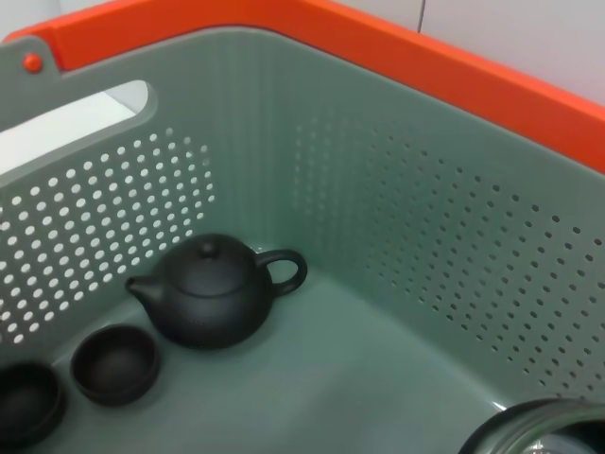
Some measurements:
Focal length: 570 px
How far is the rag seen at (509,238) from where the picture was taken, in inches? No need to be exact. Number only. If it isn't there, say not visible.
not visible

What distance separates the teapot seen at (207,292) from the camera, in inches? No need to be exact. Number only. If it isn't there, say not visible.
13

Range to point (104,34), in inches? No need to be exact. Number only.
11

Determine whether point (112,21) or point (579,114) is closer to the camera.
point (579,114)

